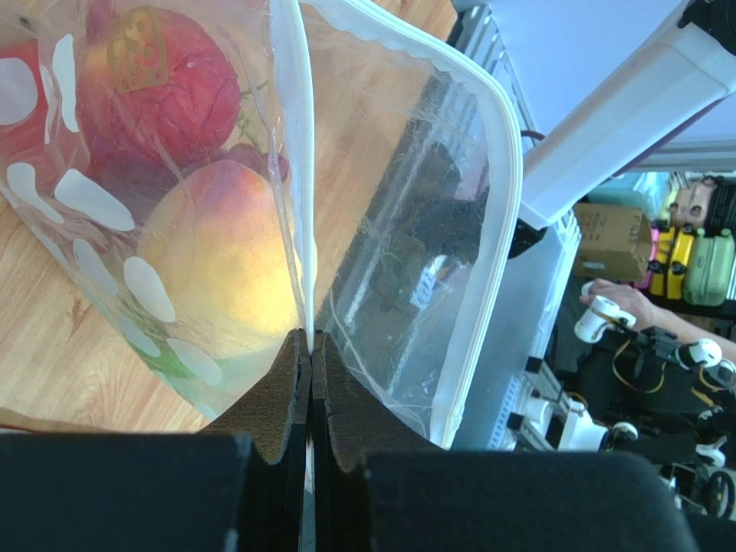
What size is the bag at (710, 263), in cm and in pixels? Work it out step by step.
Physical size ≈ 49.2 cm
Endpoints: (703, 305), (715, 237)
Size in the image = √((715 − 703)² + (305 − 237)²) = 69 px
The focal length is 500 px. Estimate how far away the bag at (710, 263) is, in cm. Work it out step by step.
Depth = focal length × physical size ÷ size in the image = 500 × 49.2 ÷ 69 = 356.5 cm
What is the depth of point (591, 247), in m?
3.433
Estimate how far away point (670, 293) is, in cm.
366.3
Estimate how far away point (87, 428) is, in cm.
33.2
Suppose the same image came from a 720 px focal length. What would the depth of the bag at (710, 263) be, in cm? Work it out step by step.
Depth = focal length × physical size ÷ size in the image = 720 × 49.2 ÷ 69 = 513.4 cm
